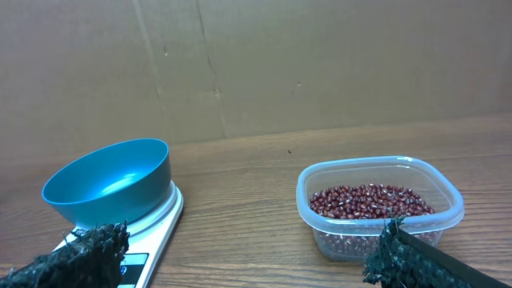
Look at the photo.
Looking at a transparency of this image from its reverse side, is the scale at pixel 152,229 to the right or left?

right

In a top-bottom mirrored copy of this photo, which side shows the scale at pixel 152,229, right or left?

left

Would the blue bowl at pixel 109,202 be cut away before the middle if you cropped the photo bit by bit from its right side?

no

